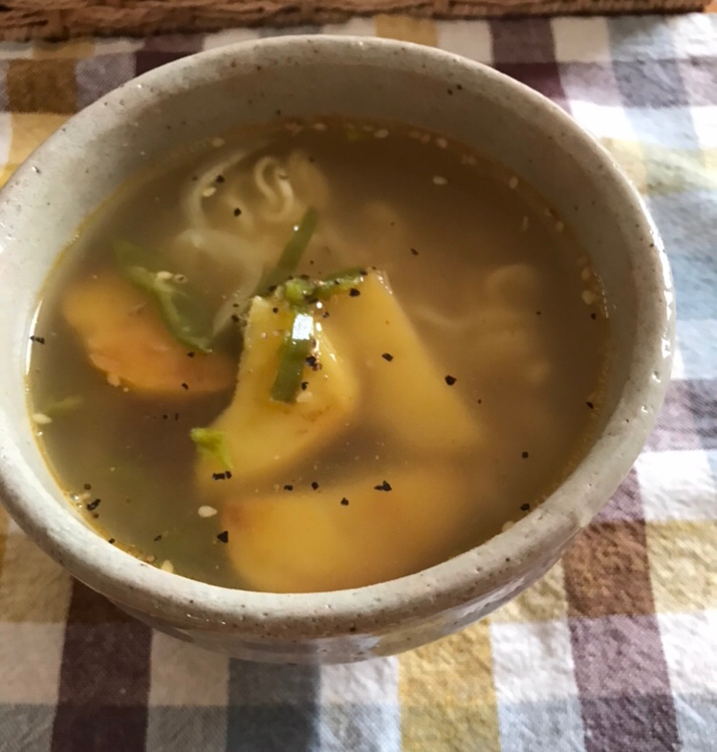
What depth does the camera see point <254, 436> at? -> The camera is 23.8 centimetres from point <254, 436>.
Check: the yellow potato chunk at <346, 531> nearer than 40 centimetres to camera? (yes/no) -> Yes.
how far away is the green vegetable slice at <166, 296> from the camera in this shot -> It's about 25.7 centimetres away.
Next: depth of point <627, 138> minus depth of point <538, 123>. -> by 6.1 centimetres
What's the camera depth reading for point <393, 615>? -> Around 19.7 centimetres.
